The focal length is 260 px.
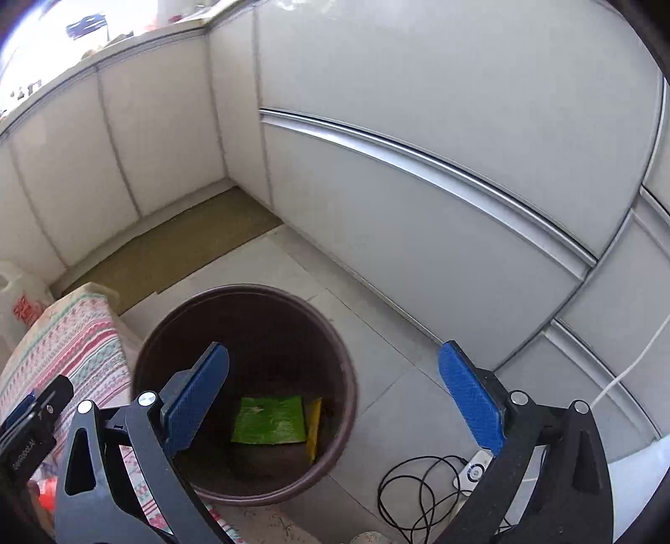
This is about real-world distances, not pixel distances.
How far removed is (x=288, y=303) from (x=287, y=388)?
273 millimetres

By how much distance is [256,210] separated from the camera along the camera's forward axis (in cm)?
93.5

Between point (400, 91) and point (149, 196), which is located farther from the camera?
point (149, 196)

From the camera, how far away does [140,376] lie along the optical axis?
22.4cm

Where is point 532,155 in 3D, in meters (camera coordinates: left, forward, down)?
(-0.210, 0.195, -0.126)

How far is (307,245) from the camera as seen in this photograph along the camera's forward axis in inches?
31.66

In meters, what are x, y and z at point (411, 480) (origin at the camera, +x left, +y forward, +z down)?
(-0.146, 0.363, 0.397)

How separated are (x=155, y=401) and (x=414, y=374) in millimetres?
543

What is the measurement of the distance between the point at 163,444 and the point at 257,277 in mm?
684

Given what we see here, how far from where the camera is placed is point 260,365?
0.433m

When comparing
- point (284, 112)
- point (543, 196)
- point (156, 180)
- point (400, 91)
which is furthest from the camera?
point (156, 180)

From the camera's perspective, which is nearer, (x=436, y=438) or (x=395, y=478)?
(x=395, y=478)

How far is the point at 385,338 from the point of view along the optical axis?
58.3 centimetres

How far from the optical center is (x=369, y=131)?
13.87 inches

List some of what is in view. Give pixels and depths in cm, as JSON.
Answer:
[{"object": "flat green packet", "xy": [268, 421], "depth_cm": 43.8}, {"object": "round brown bin", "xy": [350, 389], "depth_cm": 22.6}]

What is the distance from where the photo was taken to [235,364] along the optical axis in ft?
1.295

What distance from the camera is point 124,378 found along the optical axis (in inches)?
9.23

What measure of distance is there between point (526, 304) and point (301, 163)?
0.511 meters
